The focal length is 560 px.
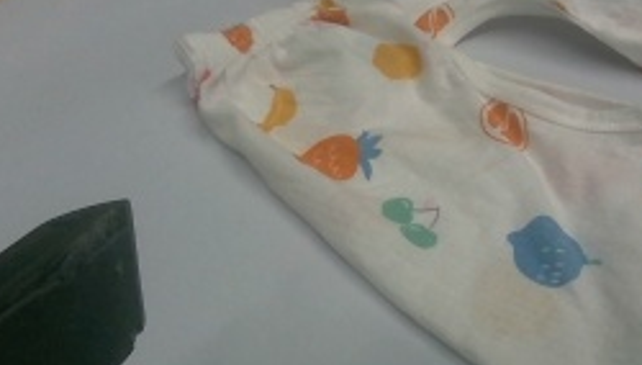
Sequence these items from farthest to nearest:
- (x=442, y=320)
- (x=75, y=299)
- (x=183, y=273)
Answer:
(x=183, y=273)
(x=442, y=320)
(x=75, y=299)

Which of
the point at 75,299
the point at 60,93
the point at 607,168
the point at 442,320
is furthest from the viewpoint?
the point at 60,93

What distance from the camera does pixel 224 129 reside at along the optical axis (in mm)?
258

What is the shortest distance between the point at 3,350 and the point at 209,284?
0.455 ft

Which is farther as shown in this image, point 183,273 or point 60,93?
point 60,93

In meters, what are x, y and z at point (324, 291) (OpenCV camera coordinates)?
(0.002, 0.038, 0.193)

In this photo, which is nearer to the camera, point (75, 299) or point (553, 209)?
point (75, 299)

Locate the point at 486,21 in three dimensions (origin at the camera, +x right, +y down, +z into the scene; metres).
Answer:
(0.095, -0.092, 0.316)

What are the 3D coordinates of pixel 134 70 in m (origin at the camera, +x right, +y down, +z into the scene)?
(-0.099, -0.060, 0.311)

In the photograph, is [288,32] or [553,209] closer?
[553,209]

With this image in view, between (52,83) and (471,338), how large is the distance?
0.253 meters

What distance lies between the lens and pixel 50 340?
0.068m

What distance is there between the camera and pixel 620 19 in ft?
0.936

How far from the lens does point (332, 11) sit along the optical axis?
0.314 metres

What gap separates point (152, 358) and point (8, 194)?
0.114m

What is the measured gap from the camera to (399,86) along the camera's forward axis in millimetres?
270

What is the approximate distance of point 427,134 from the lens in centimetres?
24.6

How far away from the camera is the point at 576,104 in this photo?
0.843 feet

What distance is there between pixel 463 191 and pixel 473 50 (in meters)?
0.111

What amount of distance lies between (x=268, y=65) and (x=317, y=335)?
15.5cm

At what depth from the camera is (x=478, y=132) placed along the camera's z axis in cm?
24.3

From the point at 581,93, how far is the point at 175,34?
227mm

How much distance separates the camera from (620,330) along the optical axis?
0.171 meters
